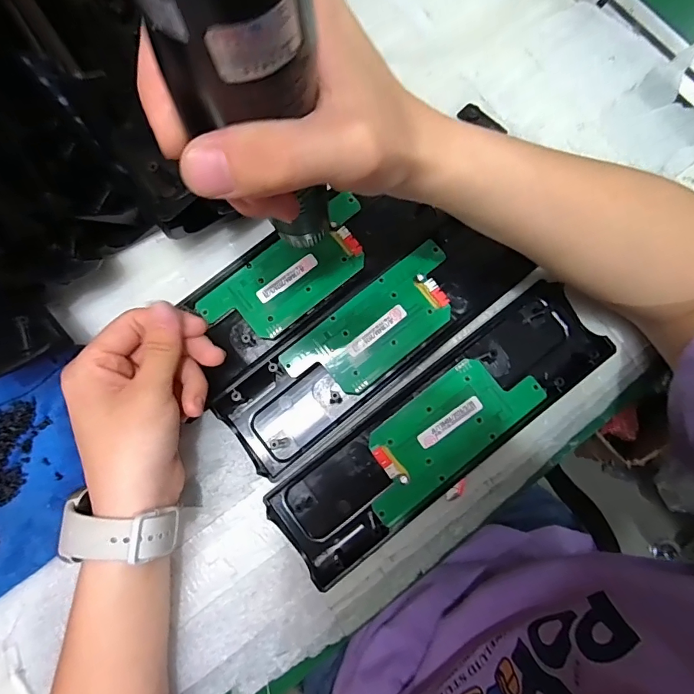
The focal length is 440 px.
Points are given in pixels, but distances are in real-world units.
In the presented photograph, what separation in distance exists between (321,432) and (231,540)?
0.09 m

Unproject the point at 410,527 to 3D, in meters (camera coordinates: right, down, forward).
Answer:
(0.043, 0.122, 0.295)

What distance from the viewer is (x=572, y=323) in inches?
12.02

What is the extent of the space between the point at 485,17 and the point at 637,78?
5.05 inches

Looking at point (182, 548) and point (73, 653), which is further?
point (182, 548)

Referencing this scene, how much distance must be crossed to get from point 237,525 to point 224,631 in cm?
6.4

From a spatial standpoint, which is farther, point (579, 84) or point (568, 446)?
point (579, 84)

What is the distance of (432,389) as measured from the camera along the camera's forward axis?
0.30 m

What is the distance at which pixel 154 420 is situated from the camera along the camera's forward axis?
9.12 inches

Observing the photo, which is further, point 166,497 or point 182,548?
point 182,548

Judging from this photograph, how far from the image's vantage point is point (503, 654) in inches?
10.31

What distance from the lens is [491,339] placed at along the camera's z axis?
0.31 m

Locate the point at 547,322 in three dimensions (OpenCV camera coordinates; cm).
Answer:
(14.4, -1.7, 31.1)

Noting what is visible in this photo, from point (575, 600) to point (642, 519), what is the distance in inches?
36.59

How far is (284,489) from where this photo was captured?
0.29m

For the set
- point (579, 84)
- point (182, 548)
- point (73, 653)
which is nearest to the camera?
point (73, 653)

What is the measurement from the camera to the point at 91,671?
0.711ft

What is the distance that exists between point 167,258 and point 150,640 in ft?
0.81

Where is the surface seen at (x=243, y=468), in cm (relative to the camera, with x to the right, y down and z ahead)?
(-7.2, 8.4, 30.2)

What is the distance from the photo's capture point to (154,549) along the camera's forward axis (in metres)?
0.22

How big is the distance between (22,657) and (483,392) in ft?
1.13

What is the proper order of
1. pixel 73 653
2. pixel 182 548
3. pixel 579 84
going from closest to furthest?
pixel 73 653, pixel 182 548, pixel 579 84

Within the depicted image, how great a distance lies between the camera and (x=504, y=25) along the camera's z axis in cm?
35.6
